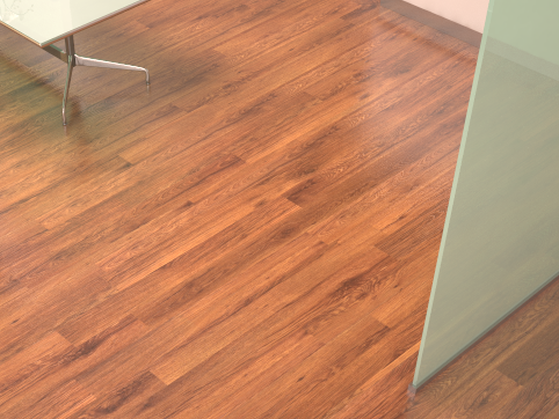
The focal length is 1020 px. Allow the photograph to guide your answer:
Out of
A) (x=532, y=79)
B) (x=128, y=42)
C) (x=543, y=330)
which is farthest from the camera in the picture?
(x=128, y=42)

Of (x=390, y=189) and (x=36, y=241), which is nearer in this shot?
(x=36, y=241)

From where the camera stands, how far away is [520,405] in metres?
3.55

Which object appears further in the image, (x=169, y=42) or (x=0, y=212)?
(x=169, y=42)

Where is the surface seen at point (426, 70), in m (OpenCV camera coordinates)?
(0.72, -0.68, 5.34)

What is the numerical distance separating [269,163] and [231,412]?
58.8 inches

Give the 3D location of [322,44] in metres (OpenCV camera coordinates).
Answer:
(0.22, -0.84, 5.51)

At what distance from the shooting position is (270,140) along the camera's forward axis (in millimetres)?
4799

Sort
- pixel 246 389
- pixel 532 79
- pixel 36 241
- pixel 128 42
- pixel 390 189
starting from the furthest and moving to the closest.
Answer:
pixel 128 42
pixel 390 189
pixel 36 241
pixel 246 389
pixel 532 79

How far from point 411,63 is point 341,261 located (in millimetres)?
1611

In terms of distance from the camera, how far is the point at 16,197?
4.39m

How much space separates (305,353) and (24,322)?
1.06 metres

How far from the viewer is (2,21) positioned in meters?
4.43

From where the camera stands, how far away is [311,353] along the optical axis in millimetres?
3706

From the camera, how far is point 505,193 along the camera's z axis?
3.34 meters

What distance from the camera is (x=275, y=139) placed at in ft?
15.8

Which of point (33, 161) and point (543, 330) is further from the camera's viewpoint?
point (33, 161)

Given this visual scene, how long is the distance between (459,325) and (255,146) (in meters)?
1.54

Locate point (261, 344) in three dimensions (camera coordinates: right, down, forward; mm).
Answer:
(-64, 492, 3733)

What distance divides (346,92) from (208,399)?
2.13 m

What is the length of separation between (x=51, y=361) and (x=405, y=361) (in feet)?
4.19

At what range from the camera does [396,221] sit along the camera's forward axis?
4.35 m

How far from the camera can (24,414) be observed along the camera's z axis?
341 cm
